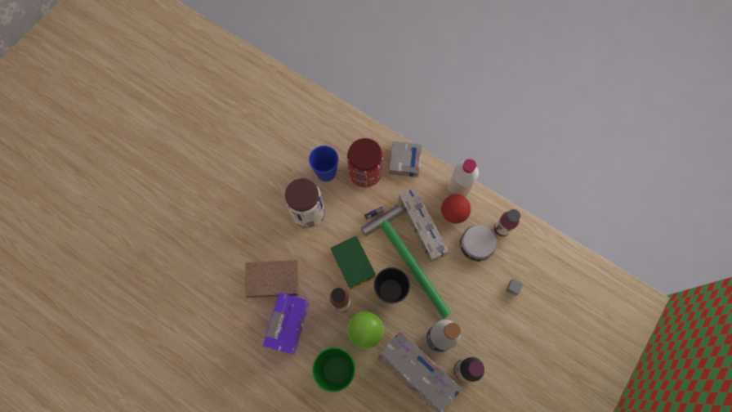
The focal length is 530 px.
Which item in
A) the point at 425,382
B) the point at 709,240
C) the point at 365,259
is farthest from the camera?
the point at 709,240

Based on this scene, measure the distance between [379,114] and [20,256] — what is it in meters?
1.55

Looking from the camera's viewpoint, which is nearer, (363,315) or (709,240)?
(363,315)

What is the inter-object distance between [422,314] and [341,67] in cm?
157.2

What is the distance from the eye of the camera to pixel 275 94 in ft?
4.66

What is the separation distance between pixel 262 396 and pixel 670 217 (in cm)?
191.3

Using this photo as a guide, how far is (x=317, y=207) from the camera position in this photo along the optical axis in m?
1.19

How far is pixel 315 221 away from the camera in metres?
1.26

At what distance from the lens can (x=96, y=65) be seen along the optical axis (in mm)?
1452

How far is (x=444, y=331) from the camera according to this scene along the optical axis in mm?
1013

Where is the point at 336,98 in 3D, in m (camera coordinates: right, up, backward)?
(-0.078, 0.289, -1.417)

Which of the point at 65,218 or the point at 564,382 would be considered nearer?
the point at 564,382

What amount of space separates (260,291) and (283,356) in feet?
0.52

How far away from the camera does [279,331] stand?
45.39 inches

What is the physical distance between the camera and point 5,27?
1.42 m

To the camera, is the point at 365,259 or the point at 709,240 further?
the point at 709,240

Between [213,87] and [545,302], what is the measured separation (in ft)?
3.34

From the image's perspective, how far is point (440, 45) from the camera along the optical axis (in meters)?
2.53

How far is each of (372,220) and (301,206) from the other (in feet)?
0.66

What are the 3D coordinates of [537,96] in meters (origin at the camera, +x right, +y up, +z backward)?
(0.794, 0.510, -2.442)

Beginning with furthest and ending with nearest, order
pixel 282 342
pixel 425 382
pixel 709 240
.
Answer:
pixel 709 240, pixel 282 342, pixel 425 382

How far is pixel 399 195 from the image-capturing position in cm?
129.3

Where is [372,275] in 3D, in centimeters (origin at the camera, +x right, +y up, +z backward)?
(1.6, -16.4, -123.6)
